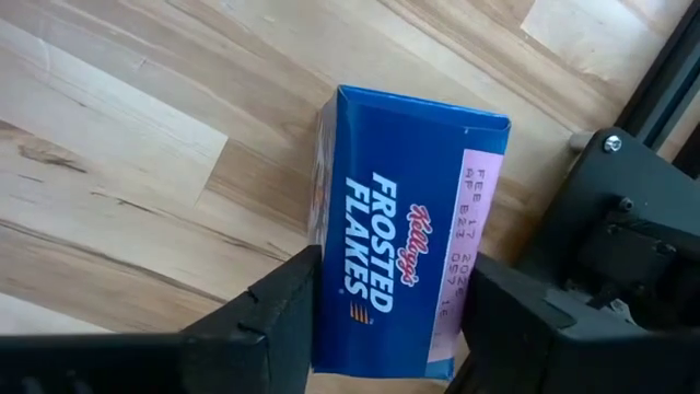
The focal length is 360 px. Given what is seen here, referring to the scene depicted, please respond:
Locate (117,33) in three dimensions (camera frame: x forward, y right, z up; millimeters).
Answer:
(174, -119, 81)

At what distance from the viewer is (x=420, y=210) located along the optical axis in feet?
0.276

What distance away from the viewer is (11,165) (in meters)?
0.180

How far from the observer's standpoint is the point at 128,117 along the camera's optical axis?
0.183 meters

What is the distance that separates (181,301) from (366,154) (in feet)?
0.593

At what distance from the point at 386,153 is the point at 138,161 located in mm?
163

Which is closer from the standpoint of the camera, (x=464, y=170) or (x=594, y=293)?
(x=464, y=170)

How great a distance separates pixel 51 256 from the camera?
0.631 feet

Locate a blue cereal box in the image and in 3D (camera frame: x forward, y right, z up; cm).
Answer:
(399, 236), at (8.5, 1.0, -0.9)

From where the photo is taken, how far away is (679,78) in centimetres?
20.6

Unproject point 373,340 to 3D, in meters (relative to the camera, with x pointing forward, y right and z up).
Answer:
(0.089, 0.004, -0.036)

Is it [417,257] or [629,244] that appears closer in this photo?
[417,257]

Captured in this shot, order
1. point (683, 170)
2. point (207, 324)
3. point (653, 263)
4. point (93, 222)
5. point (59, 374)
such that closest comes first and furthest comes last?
point (59, 374)
point (207, 324)
point (653, 263)
point (93, 222)
point (683, 170)

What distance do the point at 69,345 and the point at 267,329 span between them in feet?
0.098

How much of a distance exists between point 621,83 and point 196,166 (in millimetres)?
261

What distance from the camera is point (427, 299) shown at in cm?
8.8

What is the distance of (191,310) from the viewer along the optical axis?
212 millimetres

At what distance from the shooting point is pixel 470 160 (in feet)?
0.273
